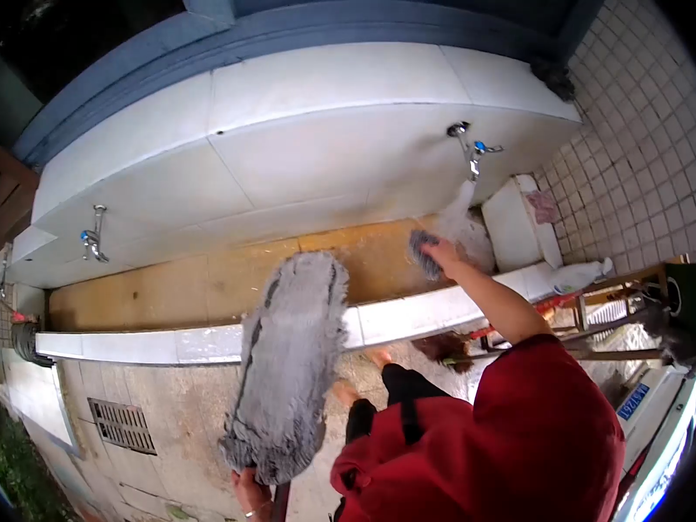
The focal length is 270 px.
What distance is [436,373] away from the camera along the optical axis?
1.250m

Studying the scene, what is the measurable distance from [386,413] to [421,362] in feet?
2.617

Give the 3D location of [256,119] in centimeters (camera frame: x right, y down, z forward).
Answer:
(-13.8, -21.8, 35.1)

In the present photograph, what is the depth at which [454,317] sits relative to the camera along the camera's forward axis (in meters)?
0.573

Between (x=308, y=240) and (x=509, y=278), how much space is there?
635 mm

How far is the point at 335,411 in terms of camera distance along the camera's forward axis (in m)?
1.187

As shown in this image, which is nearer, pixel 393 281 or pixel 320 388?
pixel 320 388

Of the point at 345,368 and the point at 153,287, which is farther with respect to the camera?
the point at 345,368

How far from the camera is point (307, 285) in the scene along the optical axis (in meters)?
0.619

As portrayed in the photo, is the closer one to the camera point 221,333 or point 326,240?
point 221,333

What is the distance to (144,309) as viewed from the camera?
0.784 meters

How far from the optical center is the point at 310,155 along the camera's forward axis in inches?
19.16

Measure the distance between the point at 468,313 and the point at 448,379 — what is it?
2.913ft

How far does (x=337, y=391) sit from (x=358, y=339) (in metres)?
0.820

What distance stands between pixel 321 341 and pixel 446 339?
903 mm

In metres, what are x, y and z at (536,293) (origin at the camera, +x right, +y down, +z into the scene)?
(0.505, 0.089, 0.582)

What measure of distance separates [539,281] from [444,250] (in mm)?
326

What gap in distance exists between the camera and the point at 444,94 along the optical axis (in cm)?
37.4

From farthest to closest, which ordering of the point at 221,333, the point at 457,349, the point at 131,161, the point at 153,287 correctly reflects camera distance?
the point at 457,349, the point at 153,287, the point at 221,333, the point at 131,161

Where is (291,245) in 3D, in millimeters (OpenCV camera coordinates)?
(-186, -50, 878)

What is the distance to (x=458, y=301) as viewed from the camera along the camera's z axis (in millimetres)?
588

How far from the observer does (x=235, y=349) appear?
1.754 ft

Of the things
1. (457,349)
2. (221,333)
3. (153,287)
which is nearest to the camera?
(221,333)
